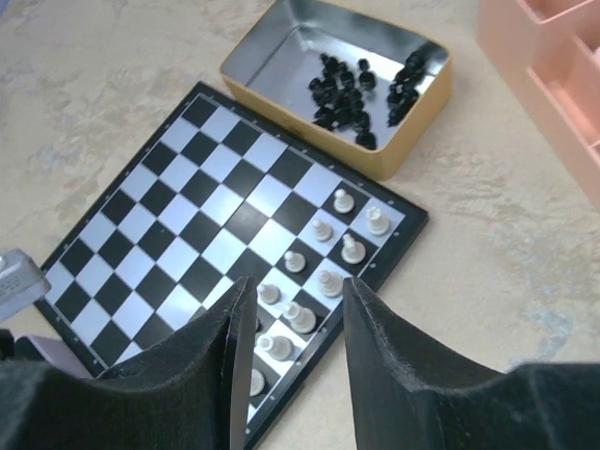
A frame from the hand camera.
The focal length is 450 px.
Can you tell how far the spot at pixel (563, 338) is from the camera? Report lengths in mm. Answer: Roughly 313 mm.
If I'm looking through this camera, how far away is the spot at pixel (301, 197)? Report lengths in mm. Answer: Roughly 395 mm.
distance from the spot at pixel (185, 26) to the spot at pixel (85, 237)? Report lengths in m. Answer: Roughly 0.279 m.
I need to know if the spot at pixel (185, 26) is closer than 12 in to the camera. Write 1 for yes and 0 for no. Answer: 0
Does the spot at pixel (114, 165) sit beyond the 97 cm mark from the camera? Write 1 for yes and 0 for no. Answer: 0
